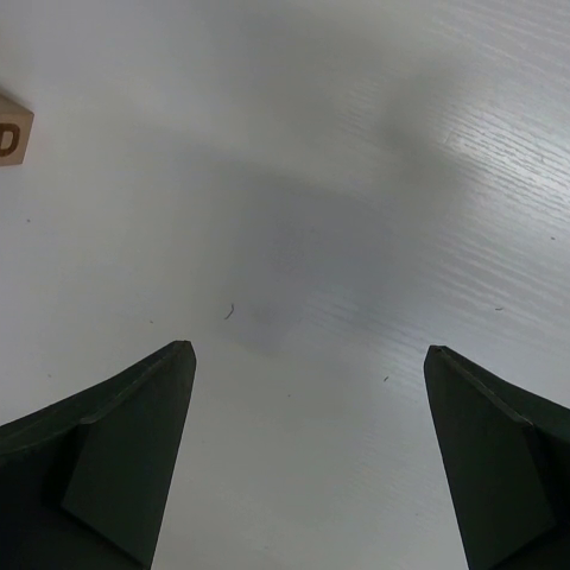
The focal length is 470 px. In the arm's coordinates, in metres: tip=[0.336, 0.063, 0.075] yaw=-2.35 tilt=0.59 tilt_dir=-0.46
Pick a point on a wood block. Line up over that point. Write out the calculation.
Wood block: at (8, 124)
Spot straight below the gripper: (344, 280)
Offset right in the image ≈ -0.164 m
Offset up in the image ≈ 0.077 m
Image right, in the arm's axes = (cos(yaw), sin(yaw)) = (cos(-2.35), sin(-2.35)) = (-0.703, -0.711)
Image up, in the arm's axes = (-sin(yaw), cos(yaw)) = (0.711, -0.703)
Move = offset right × image right + offset up × image up = -0.164 × (-0.703, -0.711) + 0.077 × (0.711, -0.703) = (0.170, 0.062) m
New position = tip + move = (0.336, 0.063) + (0.170, 0.062) = (0.506, 0.125) m
Distance to move = √(0.170² + 0.062²) = 0.181 m
Lined up to begin with (within 0.02 m)? 0.181 ≥ 0.02, so no
